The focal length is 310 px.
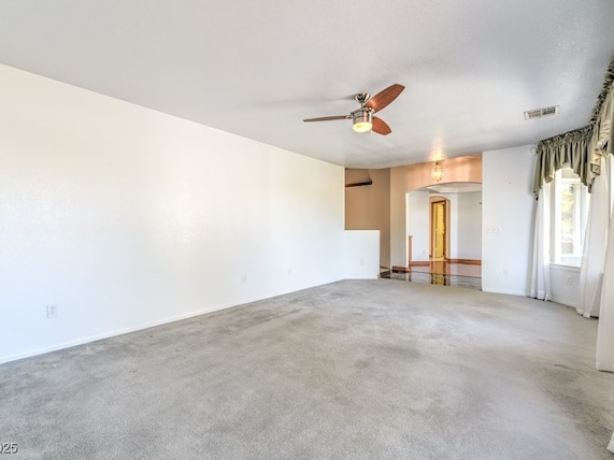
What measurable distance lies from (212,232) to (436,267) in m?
7.24

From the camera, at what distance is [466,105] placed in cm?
360

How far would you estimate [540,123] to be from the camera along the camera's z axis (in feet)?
13.9

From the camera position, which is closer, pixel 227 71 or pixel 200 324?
pixel 227 71

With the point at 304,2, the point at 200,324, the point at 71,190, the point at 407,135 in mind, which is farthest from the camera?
the point at 407,135

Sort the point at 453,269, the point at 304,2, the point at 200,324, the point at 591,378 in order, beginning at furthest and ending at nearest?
the point at 453,269 > the point at 200,324 > the point at 591,378 > the point at 304,2

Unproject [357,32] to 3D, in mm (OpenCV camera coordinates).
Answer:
(360, -1418, 2238)

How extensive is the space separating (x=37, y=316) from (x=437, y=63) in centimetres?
427

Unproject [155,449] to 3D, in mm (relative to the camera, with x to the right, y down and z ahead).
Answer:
(-802, 1160, 1617)

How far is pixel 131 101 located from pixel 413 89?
3062mm

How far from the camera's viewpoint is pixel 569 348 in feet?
10.1

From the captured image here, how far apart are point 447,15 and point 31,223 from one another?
150 inches

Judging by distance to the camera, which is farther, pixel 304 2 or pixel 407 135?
pixel 407 135

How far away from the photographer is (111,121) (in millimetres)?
3345

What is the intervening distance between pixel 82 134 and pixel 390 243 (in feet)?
25.2

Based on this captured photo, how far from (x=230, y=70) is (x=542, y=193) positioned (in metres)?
5.17

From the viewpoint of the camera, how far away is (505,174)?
5629 mm

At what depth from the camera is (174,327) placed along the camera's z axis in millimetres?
3641

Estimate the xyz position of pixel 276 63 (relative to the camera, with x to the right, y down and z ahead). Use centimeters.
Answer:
(-26, -142, 265)

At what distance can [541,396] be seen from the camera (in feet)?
7.20

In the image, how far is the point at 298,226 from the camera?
5943 millimetres

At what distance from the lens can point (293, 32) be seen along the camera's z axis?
7.32ft
